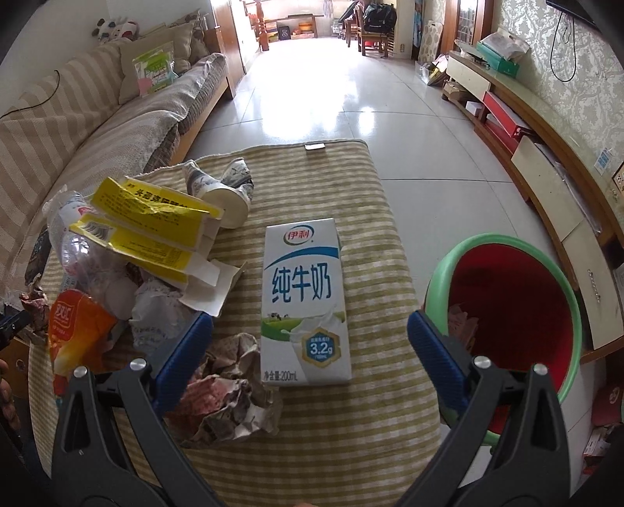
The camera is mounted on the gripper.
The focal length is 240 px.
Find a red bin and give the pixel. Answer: (507, 312)
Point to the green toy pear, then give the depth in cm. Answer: This image doesn't seem to have a green toy pear in it.
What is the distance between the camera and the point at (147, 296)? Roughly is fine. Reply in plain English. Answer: The depth is 13 cm.
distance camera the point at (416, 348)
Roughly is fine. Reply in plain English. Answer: Close to 10 cm.
